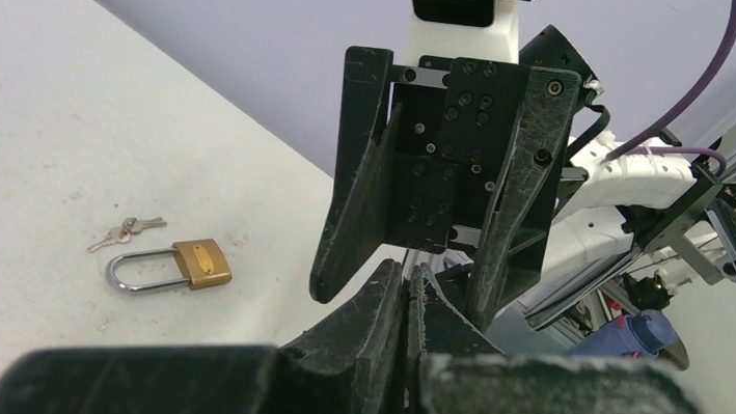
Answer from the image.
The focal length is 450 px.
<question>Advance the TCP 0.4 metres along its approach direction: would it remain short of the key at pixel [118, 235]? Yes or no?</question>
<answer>no</answer>
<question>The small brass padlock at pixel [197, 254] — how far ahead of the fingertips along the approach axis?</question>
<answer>about 19.5 centimetres</answer>
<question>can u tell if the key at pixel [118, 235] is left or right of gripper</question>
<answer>left</answer>
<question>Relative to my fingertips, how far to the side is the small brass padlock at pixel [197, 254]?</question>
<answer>left: 24.4 centimetres</answer>
